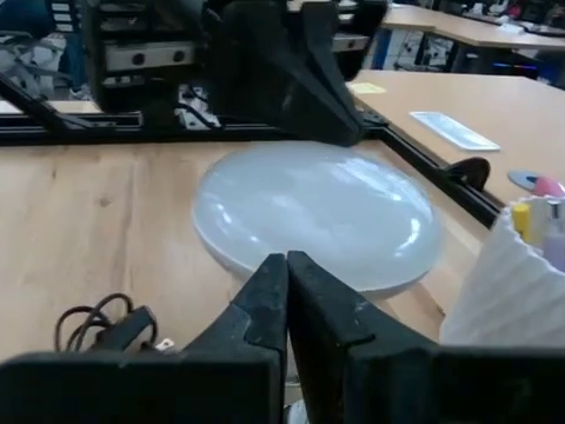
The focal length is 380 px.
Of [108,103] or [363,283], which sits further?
[108,103]

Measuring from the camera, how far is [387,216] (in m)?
0.15

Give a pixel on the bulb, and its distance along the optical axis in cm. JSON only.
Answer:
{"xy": [316, 224], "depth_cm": 14.1}

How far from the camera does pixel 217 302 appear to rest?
0.31 meters

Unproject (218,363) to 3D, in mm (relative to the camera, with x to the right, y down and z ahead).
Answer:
(-6, 14, 34)

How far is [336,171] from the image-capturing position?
0.542ft

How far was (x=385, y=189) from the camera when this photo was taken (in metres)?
0.16

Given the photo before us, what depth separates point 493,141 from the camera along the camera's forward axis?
71.1cm

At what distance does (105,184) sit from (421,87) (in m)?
0.83

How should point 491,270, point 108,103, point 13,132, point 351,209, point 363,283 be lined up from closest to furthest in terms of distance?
point 363,283
point 351,209
point 108,103
point 491,270
point 13,132

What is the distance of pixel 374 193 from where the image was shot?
160 millimetres

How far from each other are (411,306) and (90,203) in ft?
1.11

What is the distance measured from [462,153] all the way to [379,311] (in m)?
0.64

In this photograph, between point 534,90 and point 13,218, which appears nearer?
point 13,218

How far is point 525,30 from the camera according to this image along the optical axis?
238.9 centimetres

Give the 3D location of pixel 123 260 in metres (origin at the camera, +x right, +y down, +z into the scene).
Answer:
(-0.145, 0.044, 0.334)

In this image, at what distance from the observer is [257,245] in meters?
0.13

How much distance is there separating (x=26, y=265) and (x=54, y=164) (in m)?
0.19
